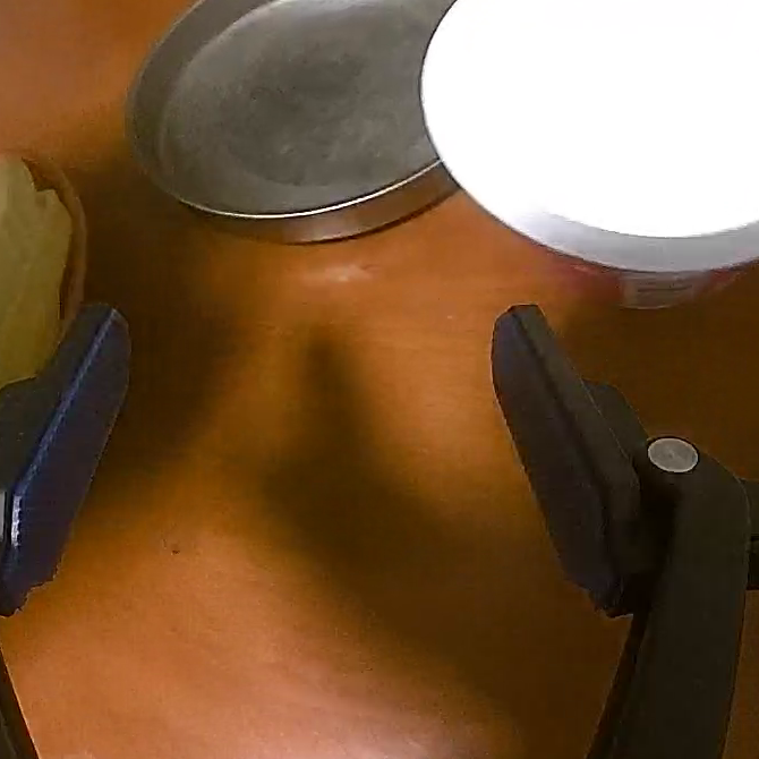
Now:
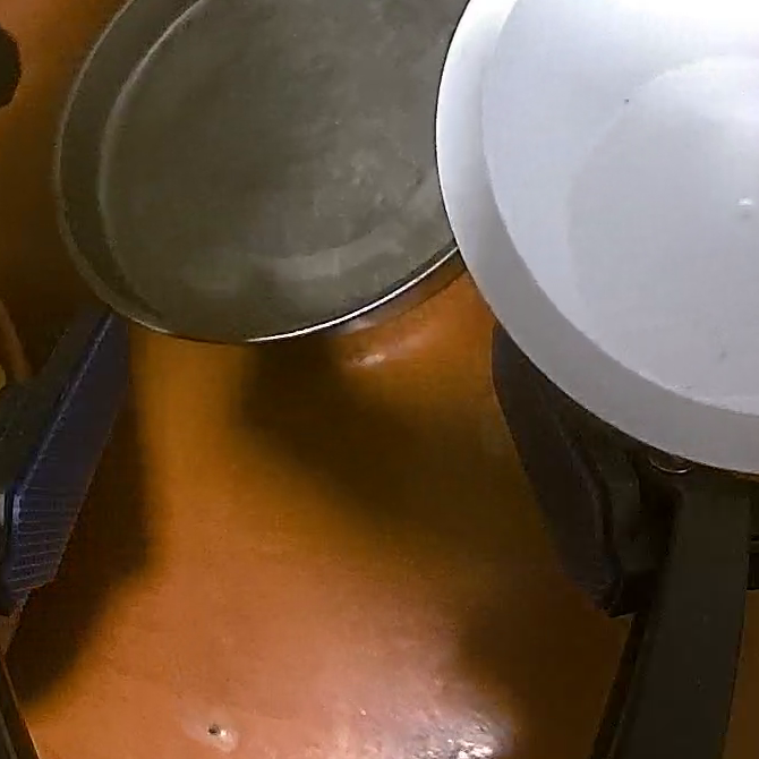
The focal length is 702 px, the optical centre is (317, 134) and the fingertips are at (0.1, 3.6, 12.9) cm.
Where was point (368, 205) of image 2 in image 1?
[371, 157]
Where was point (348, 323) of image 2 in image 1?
[337, 215]
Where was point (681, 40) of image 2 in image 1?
[601, 46]
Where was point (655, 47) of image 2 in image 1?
[581, 47]
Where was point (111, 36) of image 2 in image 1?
[183, 25]
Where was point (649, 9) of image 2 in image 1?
[581, 21]
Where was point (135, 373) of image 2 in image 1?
[181, 259]
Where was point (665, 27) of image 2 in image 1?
[591, 35]
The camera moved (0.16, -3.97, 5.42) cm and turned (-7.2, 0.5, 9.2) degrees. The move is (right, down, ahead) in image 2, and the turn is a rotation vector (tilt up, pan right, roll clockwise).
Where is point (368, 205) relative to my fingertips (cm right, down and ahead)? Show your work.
Match in image 1: (371, 157)
Lens distortion: small
Without the rotation = (371, 157) rotated by (7.2, -0.5, -9.2) degrees = (361, 60)
Disparity in y = 60 - 205 = -145 px
Pixels from centre = 60 - 134 = -74 px
Depth = (focal length * move down - pixels from centre * move ahead) / disparity = (702 * (-3.97) - (-74) * 5.42) / (-145) = (-2786.94 - (-401.08)) / (-145) = -2385.86 / (-145) = 16.5 cm
Right of the camera = (x - centre x) * depth / focal length = (368 - 317) * 16.5 / 702 = 1.2 cm
Down from the camera = (y - centre y) * depth / focal length = (205 - 134) * 16.5 / 702 = 1.7 cm
From the fingertips = (right, down, depth) - fingertips = (1.2, 1.7, 16.5) - (0.1, 3.6, 12.9) = (1.1, -1.9, 3.6) cm
Would closing now pinch that exact spot? no
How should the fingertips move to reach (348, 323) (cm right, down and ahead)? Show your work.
Match in image 1: (337, 215)
Lens distortion: small
Without the rotation = (337, 215) rotated by (7.2, -0.5, -9.2) degrees = (336, 123)
Disparity in y = 123 - 323 = -200 px
Pixels from centre = 123 - 134 = -11 px
Depth = (focal length * move down - pixels from centre * move ahead) / disparity = (702 * (-3.97) - (-11) * 5.42) / (-200) = (-2786.94 - (-59.62)) / (-200) = -2727.32 / (-200) = 13.6 cm
Right of the camera = (x - centre x) * depth / focal length = (348 - 317) * 13.6 / 702 = 0.6 cm
Down from the camera = (y - centre y) * depth / focal length = (323 - 134) * 13.6 / 702 = 3.7 cm
From the fingertips = (right, down, depth) - fingertips = (0.6, 3.7, 13.6) - (0.1, 3.6, 12.9) = (0.5, 0.1, 0.7) cm
Would closing now pinch that exact spot? maybe
